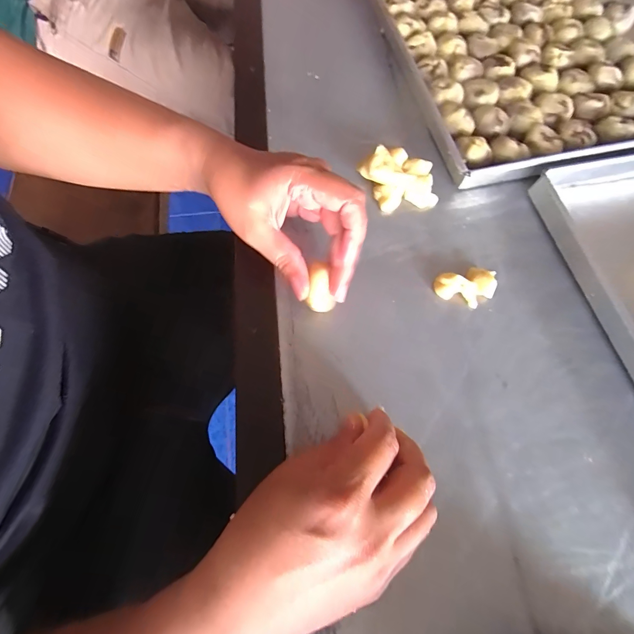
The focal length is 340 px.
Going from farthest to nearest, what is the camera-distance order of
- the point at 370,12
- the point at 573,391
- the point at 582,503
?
the point at 370,12
the point at 573,391
the point at 582,503

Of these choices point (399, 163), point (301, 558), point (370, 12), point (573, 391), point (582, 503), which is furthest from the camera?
point (370, 12)

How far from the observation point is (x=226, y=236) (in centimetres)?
51.4

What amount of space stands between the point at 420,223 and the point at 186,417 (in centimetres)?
32.6

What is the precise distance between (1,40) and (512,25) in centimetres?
53.2

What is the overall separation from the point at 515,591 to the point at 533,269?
0.858 ft

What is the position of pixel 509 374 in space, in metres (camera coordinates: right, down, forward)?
(0.163, 0.049, 0.292)

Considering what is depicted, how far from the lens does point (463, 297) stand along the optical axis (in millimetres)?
312

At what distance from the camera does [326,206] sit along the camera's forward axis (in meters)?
0.239

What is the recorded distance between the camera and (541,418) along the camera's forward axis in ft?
0.916

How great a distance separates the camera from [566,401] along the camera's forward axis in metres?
0.286

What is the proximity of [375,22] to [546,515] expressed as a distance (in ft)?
1.863

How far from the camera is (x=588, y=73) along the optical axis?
39.6cm

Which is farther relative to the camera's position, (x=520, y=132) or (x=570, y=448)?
(x=520, y=132)

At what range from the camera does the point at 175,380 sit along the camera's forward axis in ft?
1.294

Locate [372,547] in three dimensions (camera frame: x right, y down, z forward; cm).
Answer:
(2.8, 11.9, 17.7)

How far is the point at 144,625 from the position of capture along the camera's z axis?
0.193 meters

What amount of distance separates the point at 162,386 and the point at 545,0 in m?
0.681

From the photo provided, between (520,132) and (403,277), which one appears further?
(520,132)

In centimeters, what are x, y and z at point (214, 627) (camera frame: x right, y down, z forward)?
(-5.2, 15.7, 17.4)

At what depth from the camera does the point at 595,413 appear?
0.281 metres

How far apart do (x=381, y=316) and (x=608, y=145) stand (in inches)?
11.40

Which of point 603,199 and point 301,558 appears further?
point 603,199
